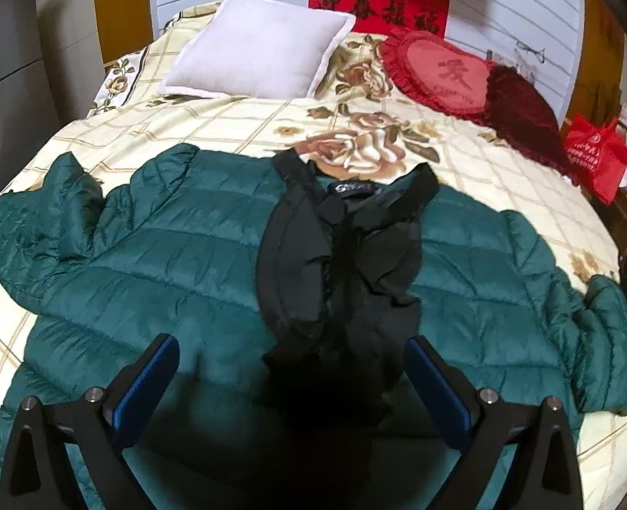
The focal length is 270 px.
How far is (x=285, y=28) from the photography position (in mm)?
483

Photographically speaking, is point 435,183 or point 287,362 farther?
point 435,183

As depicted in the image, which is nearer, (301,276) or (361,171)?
(301,276)

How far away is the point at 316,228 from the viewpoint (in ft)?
0.660

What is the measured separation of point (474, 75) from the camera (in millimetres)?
630

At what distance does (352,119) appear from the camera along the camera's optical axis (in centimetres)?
44.1

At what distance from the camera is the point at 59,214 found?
162 mm

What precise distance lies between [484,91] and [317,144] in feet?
2.439

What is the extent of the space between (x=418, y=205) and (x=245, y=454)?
229mm

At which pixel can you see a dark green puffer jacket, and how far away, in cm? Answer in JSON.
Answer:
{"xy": [169, 256], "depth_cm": 17.3}

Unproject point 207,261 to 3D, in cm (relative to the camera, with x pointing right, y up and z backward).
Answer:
(-7.2, -0.4, -17.5)

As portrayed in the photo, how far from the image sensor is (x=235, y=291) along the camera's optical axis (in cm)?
16.4

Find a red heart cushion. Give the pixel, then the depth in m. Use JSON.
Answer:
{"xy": [443, 76], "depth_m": 0.649}

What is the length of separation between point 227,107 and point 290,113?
5.42 inches

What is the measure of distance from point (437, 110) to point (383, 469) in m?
0.887

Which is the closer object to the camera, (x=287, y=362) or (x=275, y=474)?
(x=275, y=474)

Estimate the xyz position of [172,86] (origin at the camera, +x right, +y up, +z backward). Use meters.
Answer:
(-0.341, 0.427, -0.515)

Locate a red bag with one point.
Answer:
(592,150)

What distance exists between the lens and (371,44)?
67.1 centimetres

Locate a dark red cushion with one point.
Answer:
[518,108]

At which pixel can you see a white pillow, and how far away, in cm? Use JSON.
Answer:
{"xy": [260, 50], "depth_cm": 48.6}

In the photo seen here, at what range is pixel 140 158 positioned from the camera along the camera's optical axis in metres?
0.323

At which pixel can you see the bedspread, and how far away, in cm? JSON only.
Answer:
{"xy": [212, 129], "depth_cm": 38.5}
